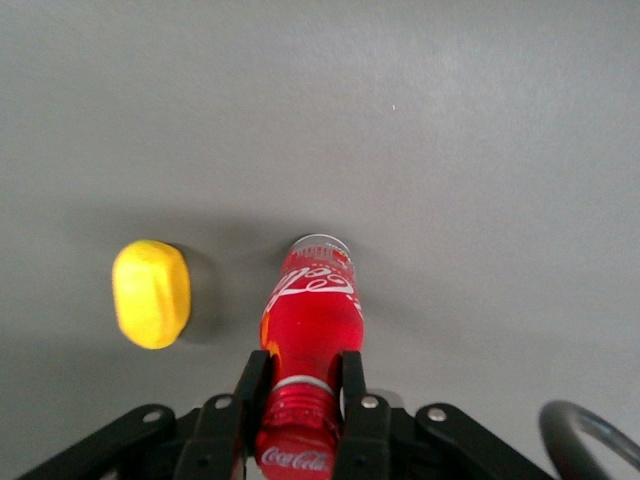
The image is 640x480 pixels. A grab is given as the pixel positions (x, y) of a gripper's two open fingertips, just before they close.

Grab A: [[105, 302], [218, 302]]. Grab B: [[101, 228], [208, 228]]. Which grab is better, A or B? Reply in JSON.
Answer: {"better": "A", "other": "slips"}

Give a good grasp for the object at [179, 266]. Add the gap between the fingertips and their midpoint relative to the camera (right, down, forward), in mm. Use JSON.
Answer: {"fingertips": [[108, 290], [211, 292]], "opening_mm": 77, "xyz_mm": [-123, 38, 285]}

